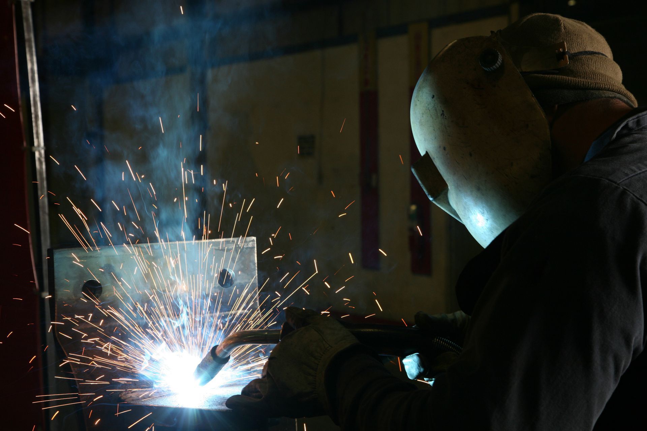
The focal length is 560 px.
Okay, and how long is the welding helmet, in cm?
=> The actual length of the welding helmet is close to 27.1 cm.
